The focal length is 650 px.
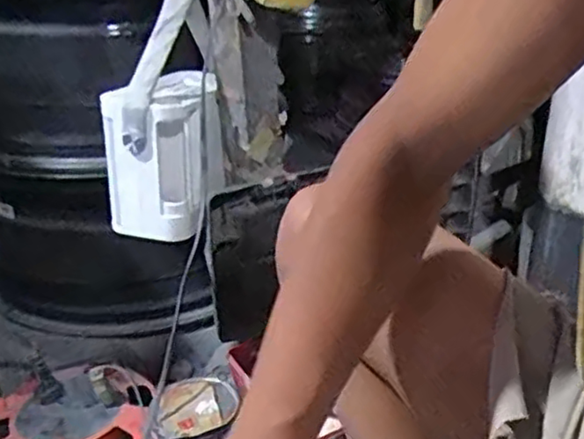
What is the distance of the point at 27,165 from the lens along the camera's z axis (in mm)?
934

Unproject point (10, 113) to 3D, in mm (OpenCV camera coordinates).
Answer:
(-361, -135, 905)

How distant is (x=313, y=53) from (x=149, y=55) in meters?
0.857

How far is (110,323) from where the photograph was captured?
1.089 metres

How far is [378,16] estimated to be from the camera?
1.670 m

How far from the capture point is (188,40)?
0.748 m

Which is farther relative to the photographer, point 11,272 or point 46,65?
point 11,272

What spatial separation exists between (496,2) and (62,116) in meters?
0.744

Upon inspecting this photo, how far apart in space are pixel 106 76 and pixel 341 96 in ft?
2.889

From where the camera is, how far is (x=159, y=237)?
749 millimetres

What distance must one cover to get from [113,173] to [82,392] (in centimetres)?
28.4

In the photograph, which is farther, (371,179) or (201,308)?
(201,308)

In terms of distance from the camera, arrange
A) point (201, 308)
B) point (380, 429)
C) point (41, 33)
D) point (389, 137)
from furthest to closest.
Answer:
point (201, 308) > point (41, 33) > point (380, 429) > point (389, 137)

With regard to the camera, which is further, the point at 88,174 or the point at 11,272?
the point at 11,272

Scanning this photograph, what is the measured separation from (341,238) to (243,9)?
14.73 inches

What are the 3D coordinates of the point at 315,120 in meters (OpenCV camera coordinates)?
(0.063, -0.247, 1.668)

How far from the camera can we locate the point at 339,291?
0.385 metres

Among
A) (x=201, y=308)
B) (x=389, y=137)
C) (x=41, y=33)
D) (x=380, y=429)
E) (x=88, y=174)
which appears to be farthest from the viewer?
(x=201, y=308)

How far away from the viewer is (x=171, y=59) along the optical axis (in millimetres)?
740

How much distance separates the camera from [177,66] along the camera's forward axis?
762 millimetres

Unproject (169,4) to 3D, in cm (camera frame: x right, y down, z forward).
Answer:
(-12.4, -22.1, 71.1)

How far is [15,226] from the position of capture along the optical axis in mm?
1051

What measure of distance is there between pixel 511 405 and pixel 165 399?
0.448 meters
